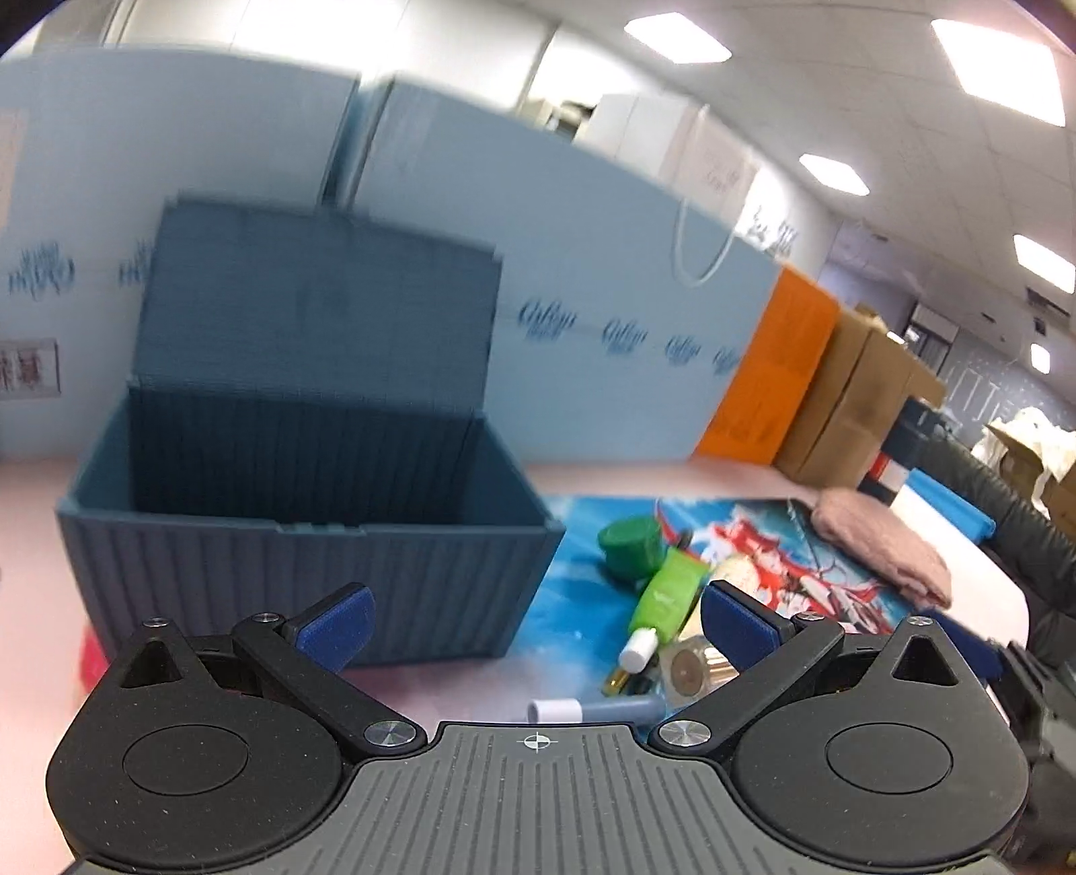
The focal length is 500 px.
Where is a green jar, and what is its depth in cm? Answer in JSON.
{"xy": [629, 542], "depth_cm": 33.2}
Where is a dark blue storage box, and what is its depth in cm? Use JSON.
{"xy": [303, 546], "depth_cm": 16.6}
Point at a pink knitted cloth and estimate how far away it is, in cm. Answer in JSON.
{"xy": [881, 546], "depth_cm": 51.1}
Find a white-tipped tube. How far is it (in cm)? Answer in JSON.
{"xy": [592, 708], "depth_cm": 23.9}
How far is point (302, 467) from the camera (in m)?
0.258
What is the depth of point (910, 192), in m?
2.950
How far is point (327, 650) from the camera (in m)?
0.104
